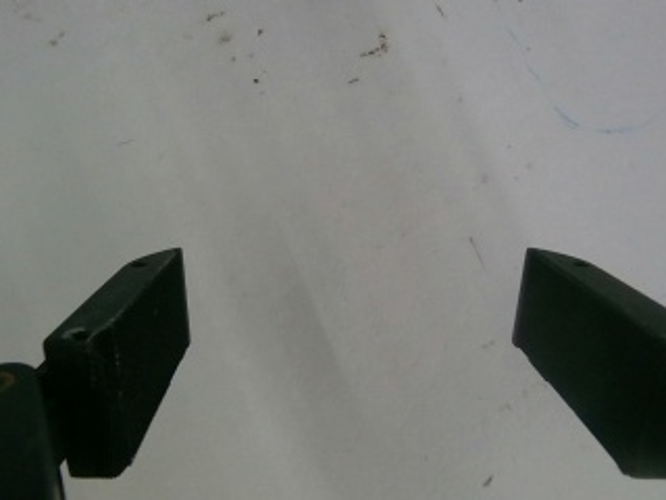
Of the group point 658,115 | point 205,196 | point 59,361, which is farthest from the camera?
point 658,115

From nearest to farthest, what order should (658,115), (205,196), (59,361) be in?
(59,361)
(205,196)
(658,115)

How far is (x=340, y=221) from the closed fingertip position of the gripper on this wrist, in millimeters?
79

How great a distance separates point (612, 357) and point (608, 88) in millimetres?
179

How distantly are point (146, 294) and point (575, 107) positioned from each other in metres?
0.206

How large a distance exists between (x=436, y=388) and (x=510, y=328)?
0.137 feet

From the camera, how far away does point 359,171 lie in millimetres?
192

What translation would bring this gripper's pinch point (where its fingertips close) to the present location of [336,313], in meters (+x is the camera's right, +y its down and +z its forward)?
(-0.002, 0.020, 0.074)

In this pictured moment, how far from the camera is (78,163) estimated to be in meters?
0.176

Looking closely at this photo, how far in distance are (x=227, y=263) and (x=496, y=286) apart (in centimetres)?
11.4

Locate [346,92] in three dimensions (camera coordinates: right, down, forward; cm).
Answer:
(0.6, -6.7, 19.3)

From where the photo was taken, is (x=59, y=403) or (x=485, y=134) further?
(x=485, y=134)

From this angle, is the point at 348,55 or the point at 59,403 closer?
the point at 59,403

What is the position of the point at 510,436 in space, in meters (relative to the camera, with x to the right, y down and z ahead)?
(0.075, 0.079, 0.195)

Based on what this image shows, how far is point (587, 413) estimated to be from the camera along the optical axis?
0.084 meters

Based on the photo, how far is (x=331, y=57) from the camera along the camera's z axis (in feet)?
0.634

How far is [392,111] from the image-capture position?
7.71 inches

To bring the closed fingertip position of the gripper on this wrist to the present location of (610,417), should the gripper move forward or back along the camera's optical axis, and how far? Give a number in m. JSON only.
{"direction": "back", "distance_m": 0.034}

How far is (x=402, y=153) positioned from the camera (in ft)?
0.641

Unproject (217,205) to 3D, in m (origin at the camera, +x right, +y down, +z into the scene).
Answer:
(-0.047, -0.018, 0.183)

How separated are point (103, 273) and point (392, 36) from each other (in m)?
0.157

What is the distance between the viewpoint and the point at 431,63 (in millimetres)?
200

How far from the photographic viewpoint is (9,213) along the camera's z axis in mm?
171

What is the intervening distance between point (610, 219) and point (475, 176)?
2.57 inches

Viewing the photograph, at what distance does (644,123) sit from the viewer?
212 mm

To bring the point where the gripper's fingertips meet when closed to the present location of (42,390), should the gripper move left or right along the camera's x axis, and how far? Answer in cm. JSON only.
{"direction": "left", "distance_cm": 4.4}

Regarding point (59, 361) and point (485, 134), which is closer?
point (59, 361)
